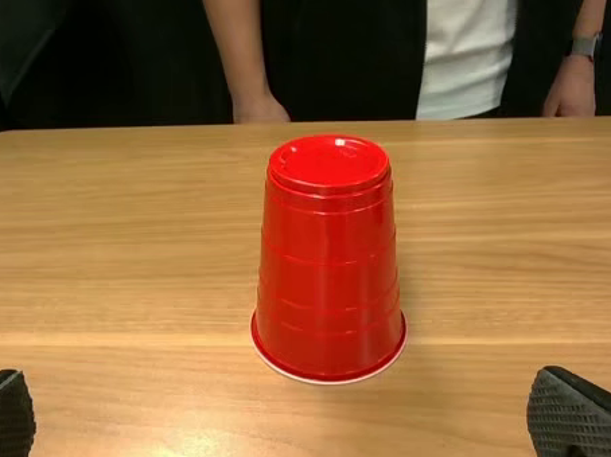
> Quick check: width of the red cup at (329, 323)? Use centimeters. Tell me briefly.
Width-wise, the red cup at (329, 323) comes in at 7.0 centimeters.
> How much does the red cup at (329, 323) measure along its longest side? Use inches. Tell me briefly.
In real life, the red cup at (329, 323) is about 5.3 inches long.
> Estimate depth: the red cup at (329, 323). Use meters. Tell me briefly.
The red cup at (329, 323) sits 0.275 meters from the camera.
